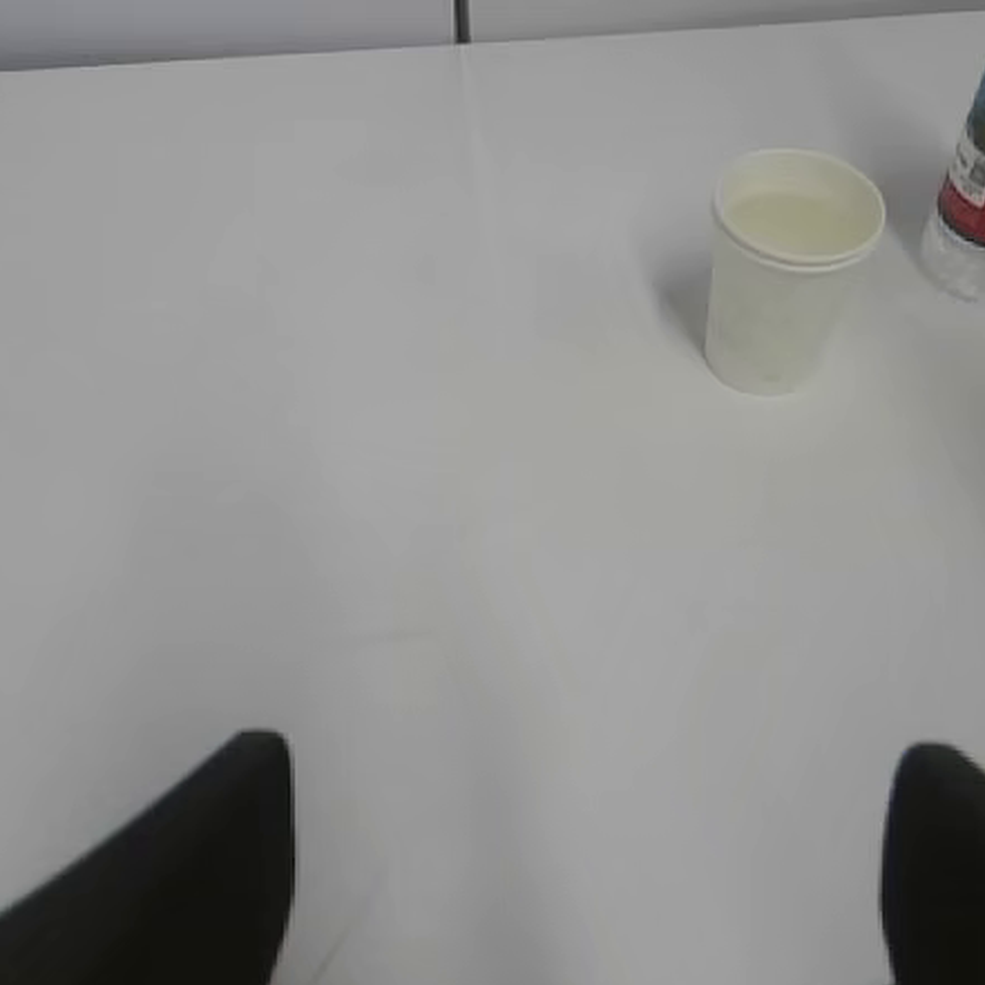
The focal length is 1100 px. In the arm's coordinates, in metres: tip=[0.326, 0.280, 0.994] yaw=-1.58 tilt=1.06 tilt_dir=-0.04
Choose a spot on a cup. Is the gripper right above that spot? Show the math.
Cup: at (796, 211)
Where the gripper would land: below the picture
Error right in the picture ≈ 0.096 m
Error up in the picture ≈ 0.344 m
Picture right, in the arm's axes = (cos(yaw), sin(yaw)) = (cos(-1.58), sin(-1.58)) = (-0.009, -1.000)
Picture up, in the arm's axes = (-sin(yaw), cos(yaw)) = (1.000, -0.009)
Move = error right * picture right + error up * picture up = 0.096 * (-0.009, -1.000) + 0.344 * (1.000, -0.009) = (0.343, -0.099) m
Target = tip + move = (0.326, 0.280) + (0.343, -0.099) = (0.669, 0.181) m
Distance to move = sqrt(0.343^2 + (-0.099)^2) = 0.357 m
Lined up (within 0.02 m)? 0.357 >= 0.02, so no
